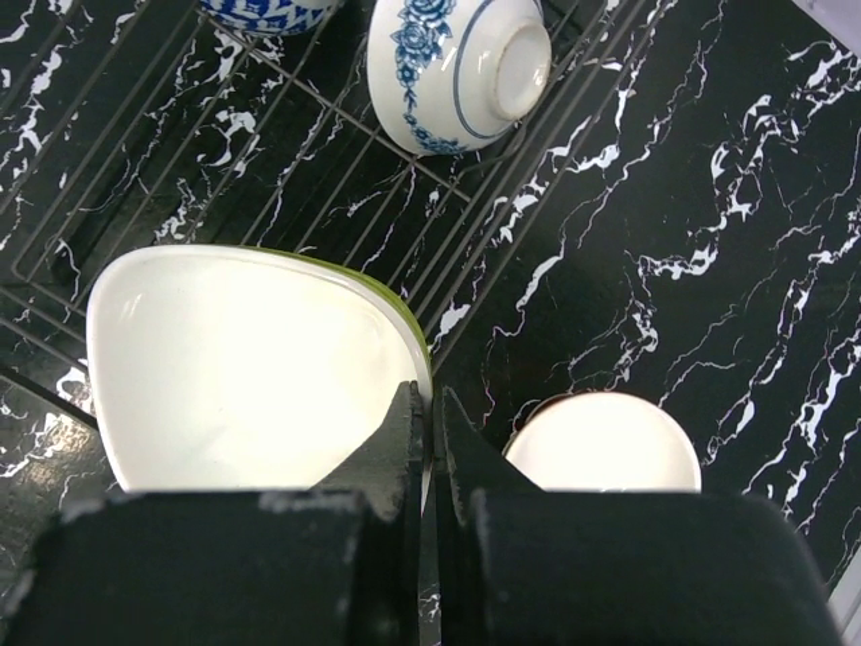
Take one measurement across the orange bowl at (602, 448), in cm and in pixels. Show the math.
Real size ≈ 10.4 cm
Edge pixels: (510, 440), (690, 442)
Size in pixels = √((690 - 510)² + (442 - 440)²) = 180 px
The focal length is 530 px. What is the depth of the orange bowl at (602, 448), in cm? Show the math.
Distance from the camera = focal length × real size / size in pixels = 530 × 10.4 / 180 = 30.6 cm
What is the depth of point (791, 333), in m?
0.41
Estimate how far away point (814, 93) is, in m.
0.40
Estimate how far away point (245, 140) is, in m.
0.35
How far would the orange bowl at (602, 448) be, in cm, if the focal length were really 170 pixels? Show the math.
Distance from the camera = focal length × real size / size in pixels = 170 × 10.4 / 180 = 9.8 cm
